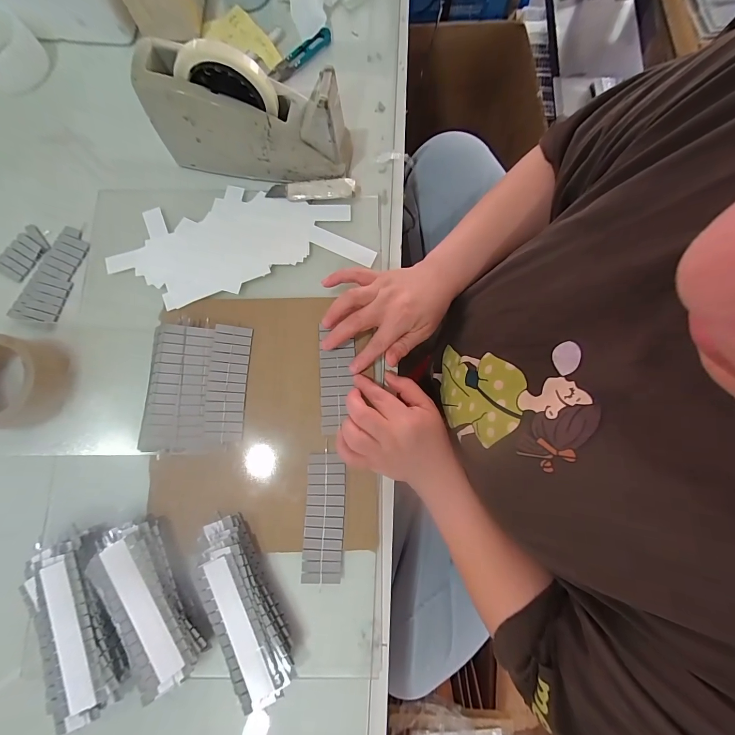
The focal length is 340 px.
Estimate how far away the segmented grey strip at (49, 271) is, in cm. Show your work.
Opposite edges: (80, 230), (25, 321)
Real size ≈ 12.6 cm
Apparent size = √((80 − 25)² + (321 − 230)²) = 106 px
Distance = focal length × real size ÷ apparent size = 340 × 12.6 ÷ 106 = 40.4 cm
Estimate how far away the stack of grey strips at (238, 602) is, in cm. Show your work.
Opposite edges: (208, 523), (275, 701)
Real size ≈ 18.3 cm
Apparent size = √((275 − 208)² + (701 − 523)²) = 190 px
Distance = focal length × real size ÷ apparent size = 340 × 18.3 ÷ 190 = 32.7 cm
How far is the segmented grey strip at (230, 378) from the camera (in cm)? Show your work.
Opposite edges: (232, 325), (221, 445)
Real size ≈ 13.1 cm
Apparent size = √((232 − 221)² + (445 − 325)²) = 121 px
Distance = focal length × real size ÷ apparent size = 340 × 13.1 ÷ 121 = 36.8 cm
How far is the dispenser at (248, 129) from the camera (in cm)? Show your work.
Opposite edges: (135, 91), (350, 134)
Real size ≈ 24.1 cm
Apparent size = √((350 − 135)² + (134 − 91)²) = 219 px
Distance = focal length × real size ÷ apparent size = 340 × 24.1 ÷ 219 = 37.4 cm
